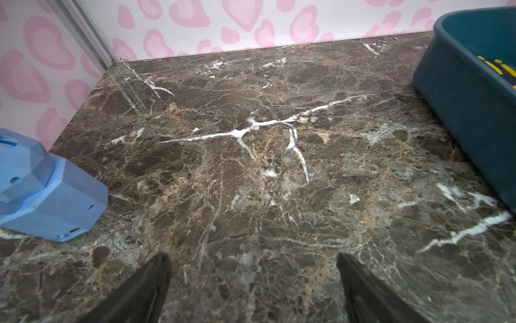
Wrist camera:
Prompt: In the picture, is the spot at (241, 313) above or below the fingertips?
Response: below

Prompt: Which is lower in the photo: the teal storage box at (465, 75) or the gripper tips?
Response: the gripper tips

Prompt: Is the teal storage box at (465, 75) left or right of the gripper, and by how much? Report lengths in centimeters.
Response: right by 20.9 centimeters

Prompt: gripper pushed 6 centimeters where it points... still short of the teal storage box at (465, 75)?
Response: yes

